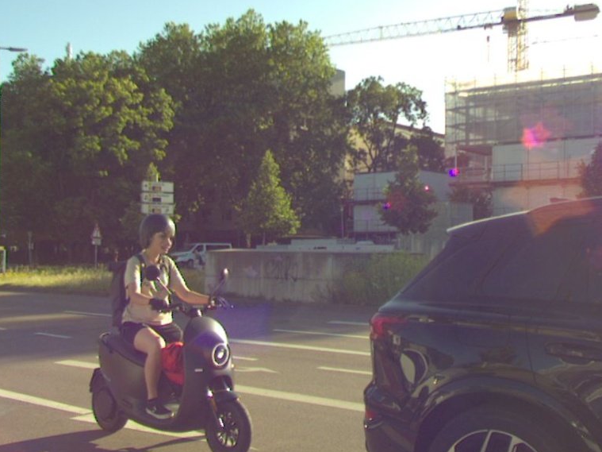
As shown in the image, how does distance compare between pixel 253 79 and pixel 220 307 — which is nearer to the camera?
pixel 220 307

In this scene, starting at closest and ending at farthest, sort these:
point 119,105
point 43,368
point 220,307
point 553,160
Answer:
1. point 220,307
2. point 43,368
3. point 553,160
4. point 119,105

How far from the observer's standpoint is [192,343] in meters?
5.89

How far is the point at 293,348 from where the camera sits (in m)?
10.8

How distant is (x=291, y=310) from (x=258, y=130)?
189 feet

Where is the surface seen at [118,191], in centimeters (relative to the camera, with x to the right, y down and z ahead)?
(-1455, -267, 6301)

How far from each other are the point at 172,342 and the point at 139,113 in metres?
62.3

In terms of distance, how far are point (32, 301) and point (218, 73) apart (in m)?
60.8

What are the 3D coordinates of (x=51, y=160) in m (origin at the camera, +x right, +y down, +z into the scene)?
(-19.84, -5.09, 62.73)

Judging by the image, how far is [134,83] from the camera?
72.2 metres

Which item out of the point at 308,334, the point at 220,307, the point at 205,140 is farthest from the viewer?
the point at 205,140

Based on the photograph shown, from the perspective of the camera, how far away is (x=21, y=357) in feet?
34.5

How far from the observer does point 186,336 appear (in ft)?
19.3

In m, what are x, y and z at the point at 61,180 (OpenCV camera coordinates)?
(-19.58, -3.58, 64.68)

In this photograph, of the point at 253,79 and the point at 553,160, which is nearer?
the point at 553,160

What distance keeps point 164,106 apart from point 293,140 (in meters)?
15.6

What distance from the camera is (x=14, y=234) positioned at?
219ft

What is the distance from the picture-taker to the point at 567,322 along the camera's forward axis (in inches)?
123

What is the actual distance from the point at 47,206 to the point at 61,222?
11.9 ft

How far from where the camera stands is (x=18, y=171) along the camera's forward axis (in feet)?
197

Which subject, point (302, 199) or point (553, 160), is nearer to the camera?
point (553, 160)

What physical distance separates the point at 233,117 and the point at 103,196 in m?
16.9

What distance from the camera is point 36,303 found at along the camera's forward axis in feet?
65.5
